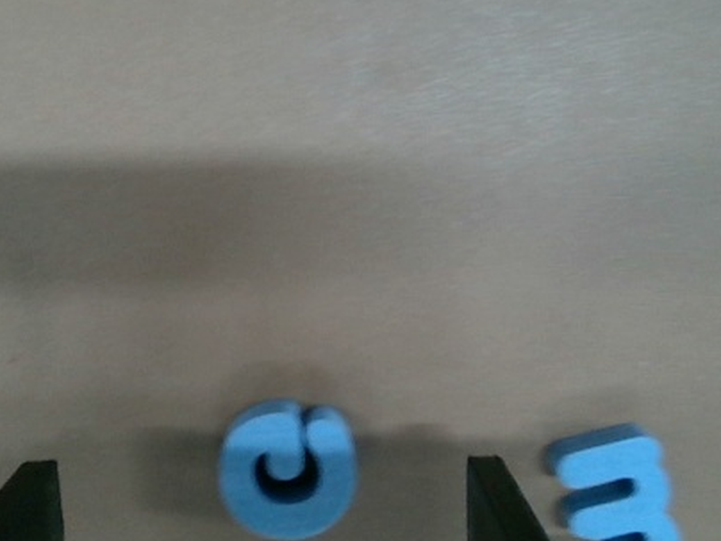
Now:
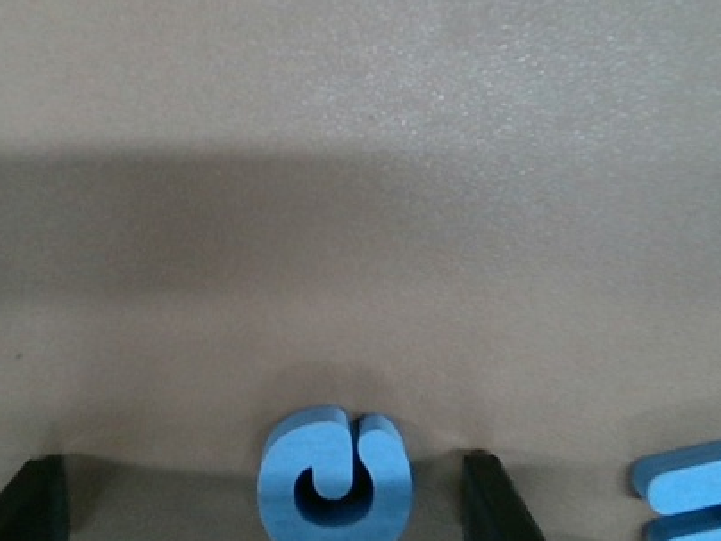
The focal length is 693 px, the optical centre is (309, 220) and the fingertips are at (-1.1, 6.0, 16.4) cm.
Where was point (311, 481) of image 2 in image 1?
[266, 464]
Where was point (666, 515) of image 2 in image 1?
[576, 489]
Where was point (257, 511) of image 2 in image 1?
[221, 491]
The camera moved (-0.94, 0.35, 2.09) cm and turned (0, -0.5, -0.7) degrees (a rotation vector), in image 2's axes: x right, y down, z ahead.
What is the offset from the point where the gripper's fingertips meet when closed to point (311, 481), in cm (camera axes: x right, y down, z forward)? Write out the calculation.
Same point in image 1: (266, 464)
Lens distortion: small
Corrected for the turn = (266, 464) rotated by (0, 0.5, 0.7) degrees = (269, 463)
Parallax in x = 269 − 311 = -42 px
Pixels from centre = 269 − 309 = -40 px
Depth = (focal length × move right − pixels from centre × move ahead) / parallax = (693 × (-0.94) − (-40) × 2.09) / (-42) = (-651.42 − (-83.6)) / (-42) = -567.82 / (-42) = 13.5 cm
Right of the camera = (x − centre x) × depth / focal length = (311 − 309) × 13.5 / 693 = 0.0 cm
Down from the camera = (y − centre y) × depth / focal length = (481 − 220) × 13.5 / 693 = 5.1 cm
From the fingertips = (right, down, depth) − fingertips = (0.0, 5.1, 13.5) − (-1.1, 6.0, 16.4) = (1.1, -0.9, -2.9) cm
If I closed now, would that point be between the fingertips? maybe
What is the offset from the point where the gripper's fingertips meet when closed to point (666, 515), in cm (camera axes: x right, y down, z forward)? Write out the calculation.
Same point in image 1: (576, 489)
Lens distortion: small
Corrected for the turn = (576, 489) rotated by (0, 0.5, 0.7) degrees = (580, 493)
Parallax in x = 580 − 666 = -86 px
Pixels from centre = 580 − 309 = 271 px
Depth = (focal length × move right − pixels from centre × move ahead) / parallax = (693 × (-0.94) − 271 × 2.09) / (-86) = (-651.42 − 566.39) / (-86) = -1217.81 / (-86) = 14.2 cm
Right of the camera = (x − centre x) × depth / focal length = (666 − 309) × 14.2 / 693 = 7.3 cm
Down from the camera = (y − centre y) × depth / focal length = (515 − 220) × 14.2 / 693 = 6.0 cm
From the fingertips = (right, down, depth) − fingertips = (7.3, 6.0, 14.2) − (-1.1, 6.0, 16.4) = (8.4, 0.0, -2.2) cm
If I closed now, would that point be between the fingertips? no
